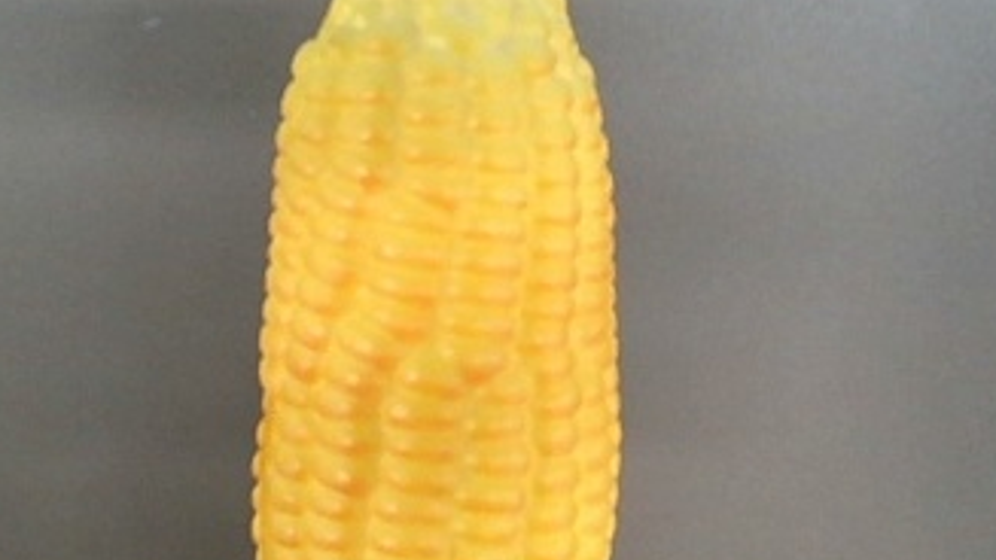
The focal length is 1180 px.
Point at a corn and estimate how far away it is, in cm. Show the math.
Pixel: (437, 342)
Opposite edges: (263, 371), (616, 371)
Apparent size = 616 - 263 = 353 px
Real size ≈ 4.0 cm
Distance = focal length × real size / apparent size = 1180 × 4.0 / 353 = 13.4 cm
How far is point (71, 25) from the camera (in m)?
0.29
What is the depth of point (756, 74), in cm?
28.6
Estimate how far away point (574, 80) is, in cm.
12.9
